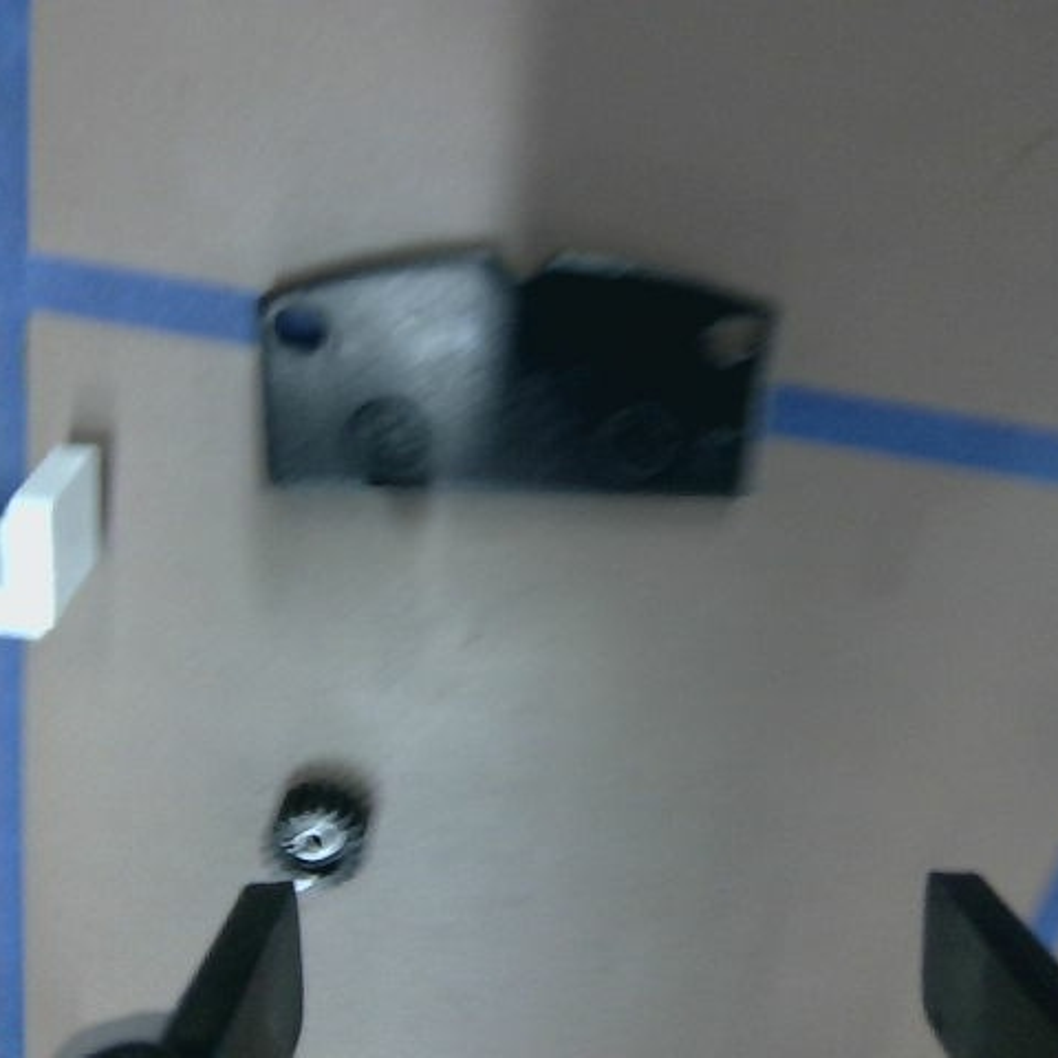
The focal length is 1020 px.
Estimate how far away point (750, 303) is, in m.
0.176
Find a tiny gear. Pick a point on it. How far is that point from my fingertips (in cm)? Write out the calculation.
Where the fingertips would meet: pixel (605, 899), depth ~ 16.0 cm
Tiny gear: pixel (322, 825), depth ~ 21.5 cm
Ahead = object depth - fingertip depth = 21.5 - 16.0 = 5.5 cm
Right of the fingertips ~ -5.5 cm
Down from the fingertips ~ 0.4 cm
Distance = sqrt(ahead**2 + right**2 + down**2) = sqrt(5.5**2 + (-5.5)**2 + 0.4**2) = 7.8 cm
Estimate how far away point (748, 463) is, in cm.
18.5
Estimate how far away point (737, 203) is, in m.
0.178
